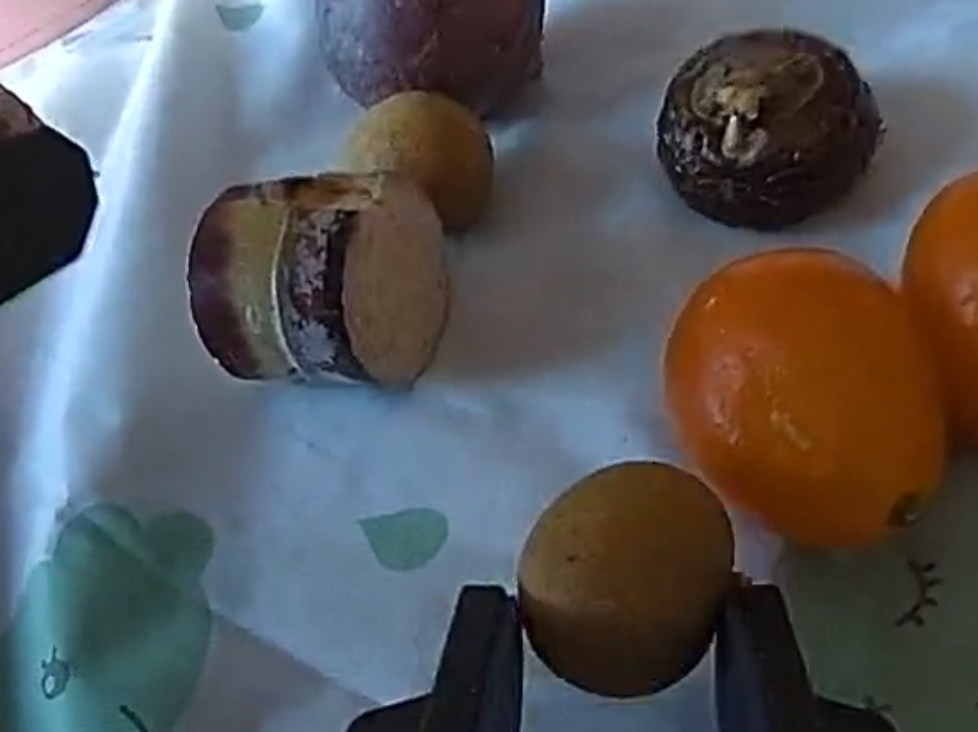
For my lab report, what is the width of the small brown round fruit at pixel (630, 555)? -> ~2.2 cm
Estimate the camera's range to the small brown round fruit at pixel (630, 555). -> ~11.2 cm
